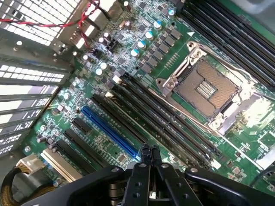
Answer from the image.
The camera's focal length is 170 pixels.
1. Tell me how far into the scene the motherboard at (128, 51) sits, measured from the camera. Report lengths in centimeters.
The camera is 20.8 cm from the motherboard at (128, 51).
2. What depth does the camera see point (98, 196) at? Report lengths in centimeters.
The camera is 9.1 cm from point (98, 196).
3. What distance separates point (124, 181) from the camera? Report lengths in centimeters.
10.1 cm.
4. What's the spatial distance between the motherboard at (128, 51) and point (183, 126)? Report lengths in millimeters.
My estimate is 114 mm.
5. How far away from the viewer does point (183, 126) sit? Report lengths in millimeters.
202 mm or so.
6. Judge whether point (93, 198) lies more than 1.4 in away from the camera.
yes
